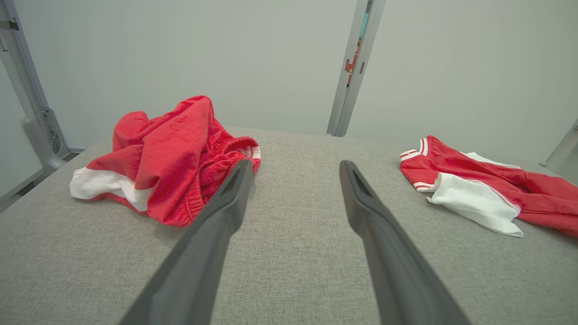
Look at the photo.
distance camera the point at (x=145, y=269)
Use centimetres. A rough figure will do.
19 cm
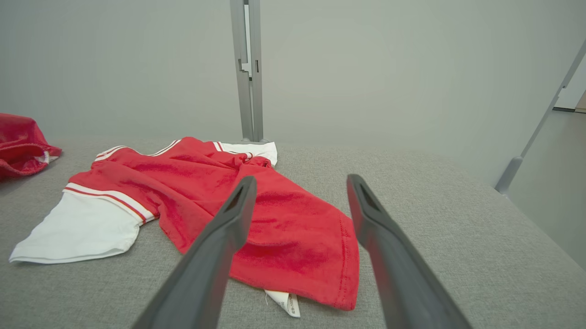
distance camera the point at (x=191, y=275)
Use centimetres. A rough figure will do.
6 cm
